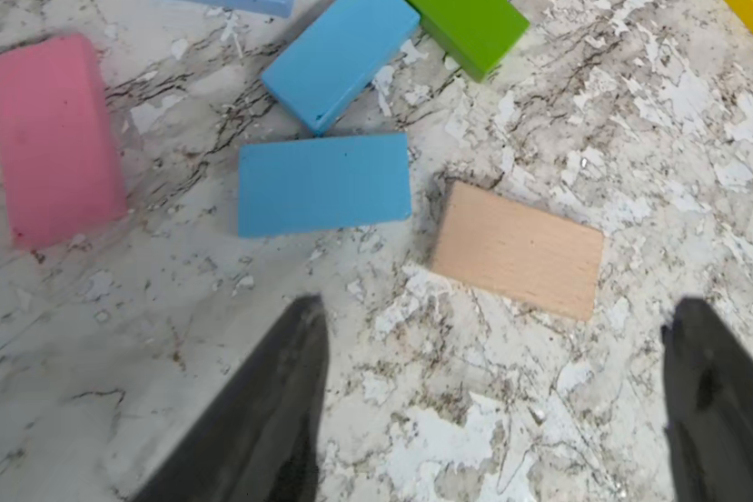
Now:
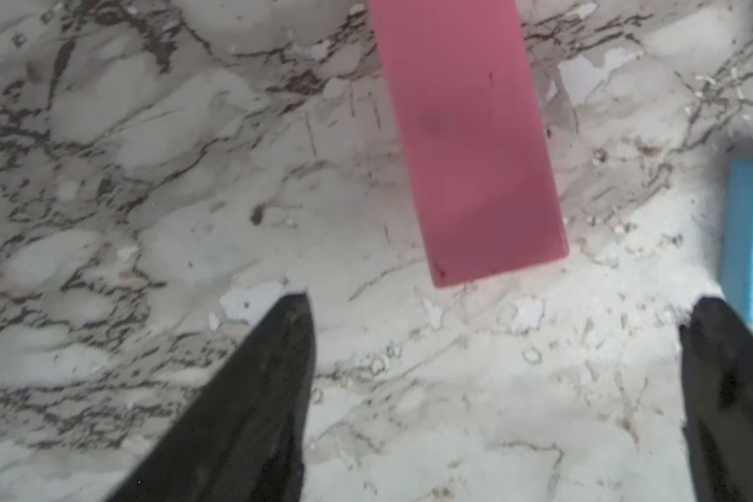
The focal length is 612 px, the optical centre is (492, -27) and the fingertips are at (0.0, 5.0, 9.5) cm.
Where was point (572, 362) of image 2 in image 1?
[134, 315]
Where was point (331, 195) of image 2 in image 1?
out of view
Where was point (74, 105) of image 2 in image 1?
out of view
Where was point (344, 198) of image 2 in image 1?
out of view
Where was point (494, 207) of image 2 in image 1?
[68, 193]
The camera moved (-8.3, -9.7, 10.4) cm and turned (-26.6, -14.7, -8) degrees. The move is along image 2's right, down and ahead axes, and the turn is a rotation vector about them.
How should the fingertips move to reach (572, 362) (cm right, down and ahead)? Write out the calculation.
Same point in image 1: (134, 315)
Lens distortion: small
Without the rotation = (134, 315) rotated by (26.6, 14.7, 8) degrees = (331, -47)
Shift in y = -47 - 362 = -409 px
Pixels from centre = -47 - (-27) = -20 px
Depth = (focal length * move down - pixels from centre * move ahead) / shift = (612 * (-9.7) - (-20) * 10.4) / (-409) = (-5936.4 - (-208)) / (-409) = -5728.4 / (-409) = 14.0 cm
Right of the camera: about 1.8 cm
Down from the camera: about 8.3 cm
Offset = (right, down, depth) - fingertips = (1.8, 8.3, 14.0) - (0.0, 5.0, 9.5) = (1.8, 3.3, 4.5) cm
Would closing now pinch that exact spot? no
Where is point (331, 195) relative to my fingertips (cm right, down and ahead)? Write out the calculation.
Same point in image 1: out of view, so can't triangulate
Depth: about 13.8 cm
Right of the camera: about -3.6 cm
Down from the camera: about 4.7 cm
Offset = (right, down, depth) - fingertips = (-3.6, 4.7, 13.8) - (0.0, 5.0, 9.5) = (-3.6, -0.3, 4.3) cm
Would closing now pinch that exact spot? no
